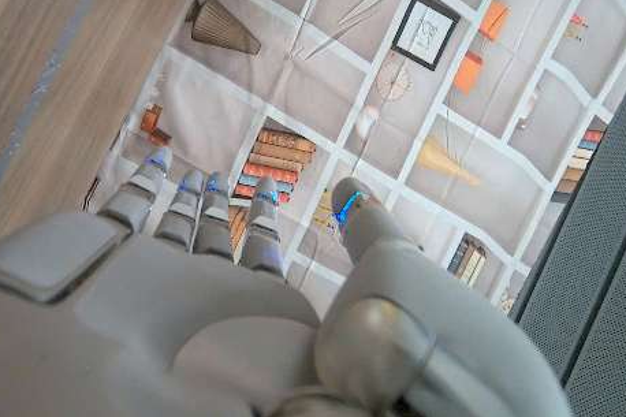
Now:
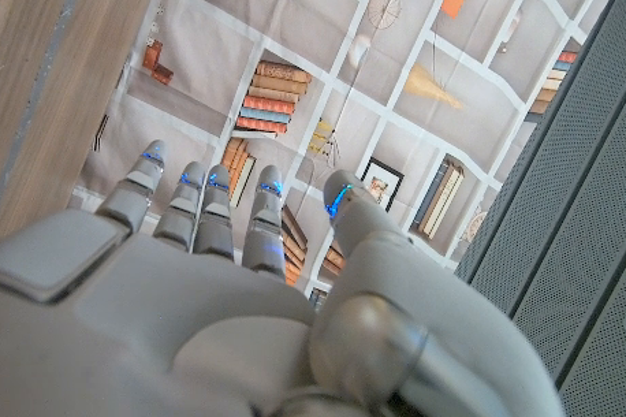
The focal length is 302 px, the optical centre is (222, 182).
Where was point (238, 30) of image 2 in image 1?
[240, 98]
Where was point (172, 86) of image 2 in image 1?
[170, 151]
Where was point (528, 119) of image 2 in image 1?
[555, 199]
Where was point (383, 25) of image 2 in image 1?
[392, 97]
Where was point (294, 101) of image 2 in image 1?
[297, 170]
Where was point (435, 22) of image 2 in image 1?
[447, 96]
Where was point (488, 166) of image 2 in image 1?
[513, 247]
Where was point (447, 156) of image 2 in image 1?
[466, 235]
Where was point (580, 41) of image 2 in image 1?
[605, 120]
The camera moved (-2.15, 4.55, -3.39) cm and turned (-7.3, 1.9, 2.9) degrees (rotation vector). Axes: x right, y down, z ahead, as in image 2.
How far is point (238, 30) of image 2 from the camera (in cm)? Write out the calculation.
Same point in image 1: (240, 98)
Lens distortion: small, but non-square pixels can throw off triangulation
Estimated depth ≈ 52.0 cm
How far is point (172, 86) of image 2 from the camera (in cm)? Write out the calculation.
Same point in image 1: (170, 151)
Lens distortion: small, but non-square pixels can throw off triangulation
Estimated depth ≈ 51.9 cm
